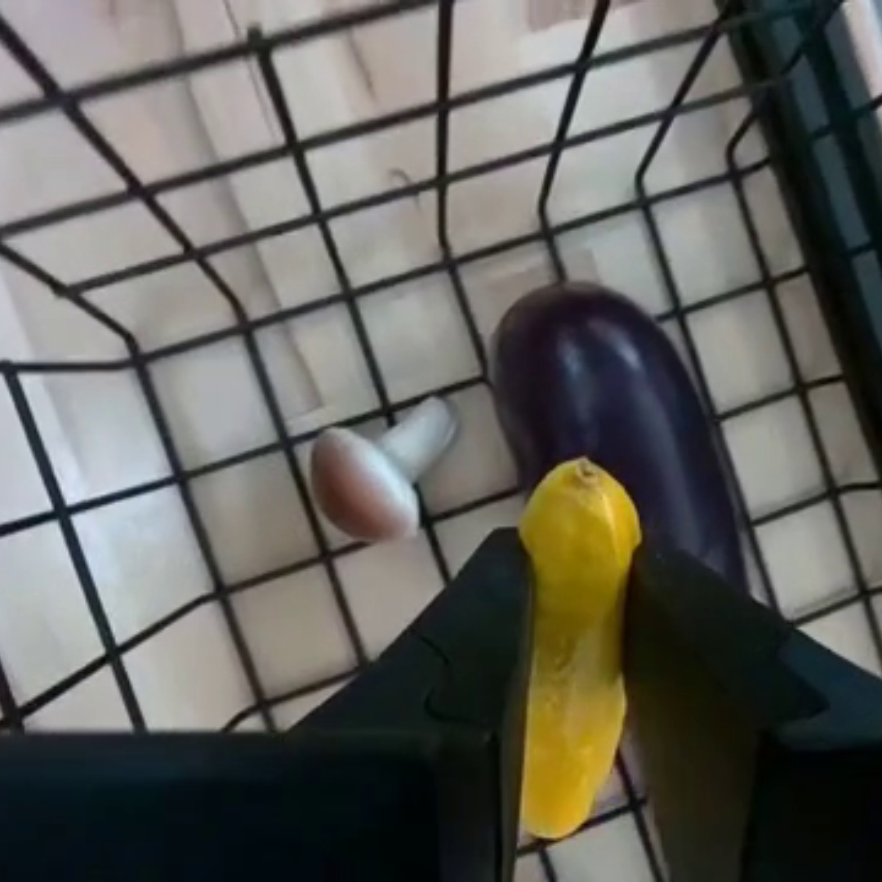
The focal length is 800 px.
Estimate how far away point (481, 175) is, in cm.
19.4
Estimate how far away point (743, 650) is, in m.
0.071
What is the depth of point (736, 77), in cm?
20.4
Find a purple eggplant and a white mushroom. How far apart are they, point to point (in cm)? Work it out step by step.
Purple eggplant: pixel (596, 393), depth ≈ 16.1 cm
White mushroom: pixel (366, 474), depth ≈ 16.8 cm
Difference in the image plane ≈ 5.0 cm
Depth difference = 16.8 - 16.1 = 0.7 cm
Straight-line distance = sqrt(difference in the image plane^2 + depth difference^2) = sqrt(5.0^2 + 0.7^2) = 5.0 cm
